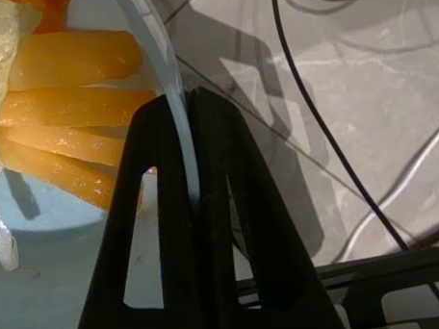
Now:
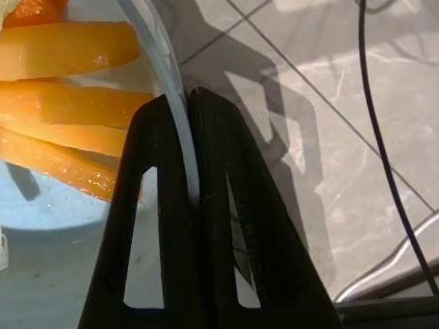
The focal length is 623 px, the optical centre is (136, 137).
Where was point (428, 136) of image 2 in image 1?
[350, 133]
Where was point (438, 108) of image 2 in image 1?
[353, 105]
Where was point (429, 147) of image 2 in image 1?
[353, 144]
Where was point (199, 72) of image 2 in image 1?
hidden
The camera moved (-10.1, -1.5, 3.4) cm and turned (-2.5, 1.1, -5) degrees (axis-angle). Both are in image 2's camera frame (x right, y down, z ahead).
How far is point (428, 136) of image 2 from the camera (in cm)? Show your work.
Match in image 1: (350, 133)
Lens distortion: small
With the camera's turn undone = (350, 133) rotated by (2.5, -1.1, 5) degrees = (338, 124)
Parallax in x = 338 - 428 = -90 px
Pixels from centre = 338 - 136 = 202 px
Depth = (focal length · move right - pixels from centre · move ahead) / parallax = (623 · (-10.1) - 202 · 3.4) / (-90) = (-6292.3 - 686.8) / (-90) = -6979.1 / (-90) = 77.5 cm
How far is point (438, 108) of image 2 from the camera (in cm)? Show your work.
Match in image 1: (353, 105)
Lens distortion: small
With the camera's turn undone = (353, 105) rotated by (2.5, -1.1, 5) degrees = (343, 96)
Parallax in x = 343 - 438 = -95 px
Pixels from centre = 343 - 136 = 207 px
Depth = (focal length · move right - pixels from centre · move ahead) / parallax = (623 · (-10.1) - 207 · 3.4) / (-95) = (-6292.3 - 703.8) / (-95) = -6996.1 / (-95) = 73.6 cm
